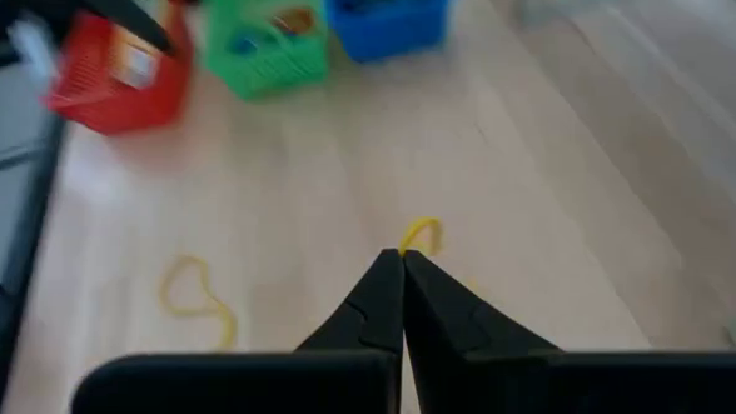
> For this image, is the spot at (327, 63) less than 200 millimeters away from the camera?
no
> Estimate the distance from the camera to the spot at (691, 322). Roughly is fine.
234 millimeters
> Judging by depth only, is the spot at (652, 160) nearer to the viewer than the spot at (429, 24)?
yes
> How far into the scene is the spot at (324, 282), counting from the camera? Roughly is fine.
290 millimeters
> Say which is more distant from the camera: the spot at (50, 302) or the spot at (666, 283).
the spot at (50, 302)
